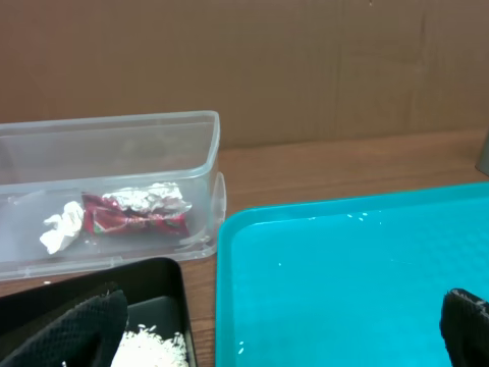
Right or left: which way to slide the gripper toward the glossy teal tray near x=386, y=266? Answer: right
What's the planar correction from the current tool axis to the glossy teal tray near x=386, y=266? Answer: Shift 4.1 in to the right and 6.0 in down.
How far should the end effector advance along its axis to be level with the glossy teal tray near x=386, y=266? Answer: That'd be 7.8 in.
